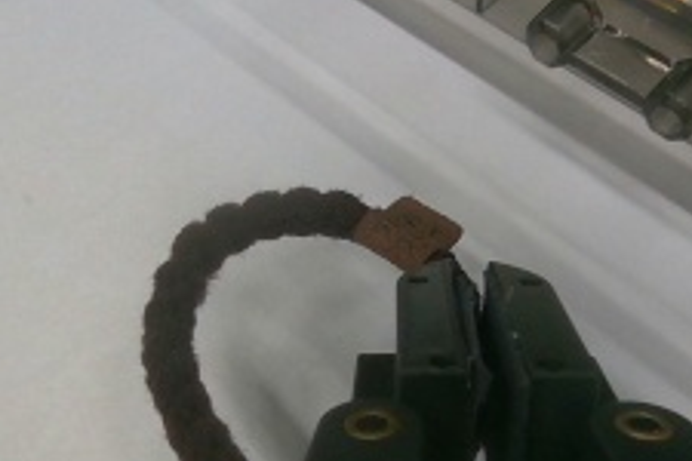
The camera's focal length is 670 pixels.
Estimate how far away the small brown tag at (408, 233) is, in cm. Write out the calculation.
Physical size ≈ 1.2 cm
Edges: (372, 211), (435, 250)
Size in the image = √((435 − 372)² + (250 − 211)²) = 74 px
Distance from the camera = focal length × physical size / size in the image = 670 × 1.2 / 74 = 10.9 cm
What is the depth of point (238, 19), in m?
0.19
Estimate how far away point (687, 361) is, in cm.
14.2
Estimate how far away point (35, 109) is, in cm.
17.6
